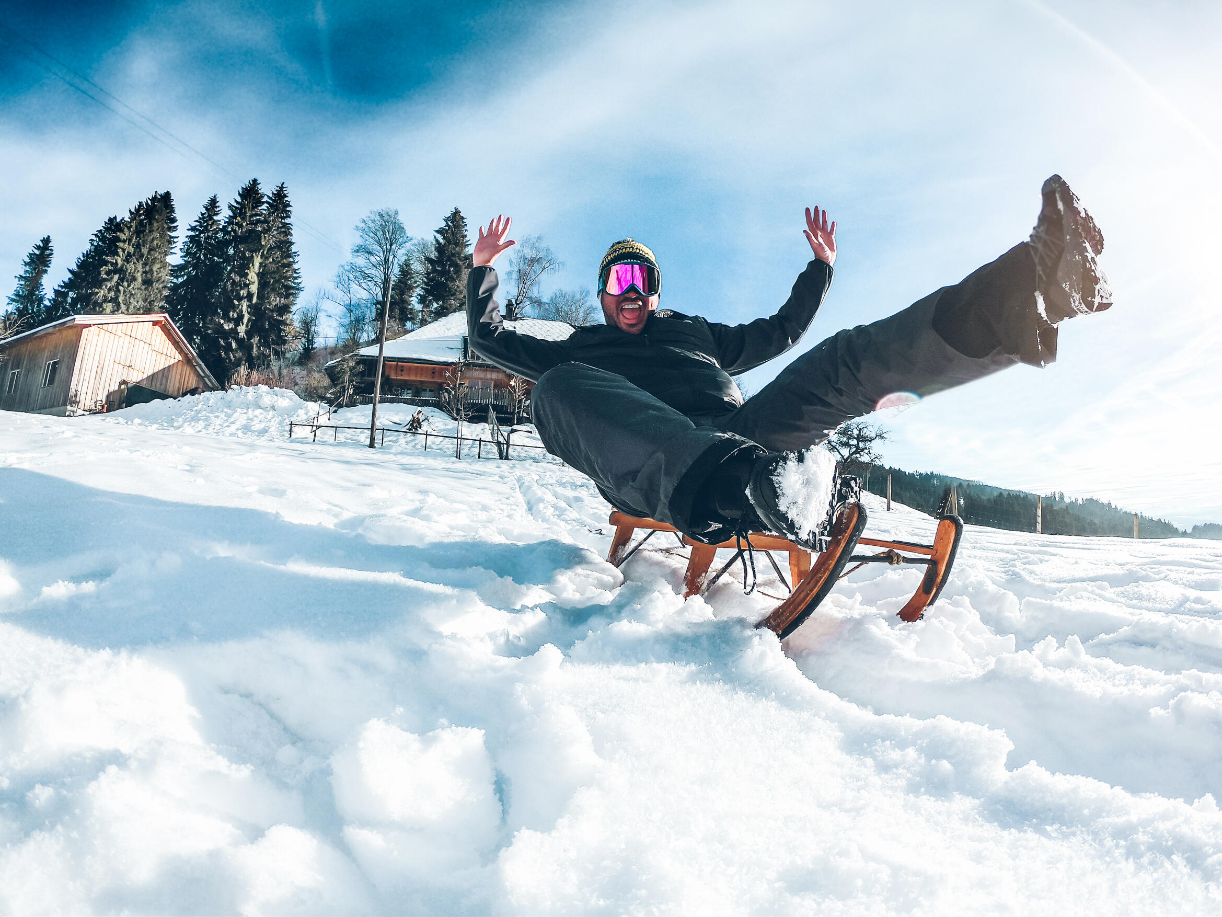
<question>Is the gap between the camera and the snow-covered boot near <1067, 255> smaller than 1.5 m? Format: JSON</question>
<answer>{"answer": true}</answer>
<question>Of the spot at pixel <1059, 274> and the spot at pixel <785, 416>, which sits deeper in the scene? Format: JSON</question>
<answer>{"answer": "spot at pixel <785, 416>"}</answer>
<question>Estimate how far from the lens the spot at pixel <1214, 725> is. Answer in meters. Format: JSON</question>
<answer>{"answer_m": 1.24}</answer>
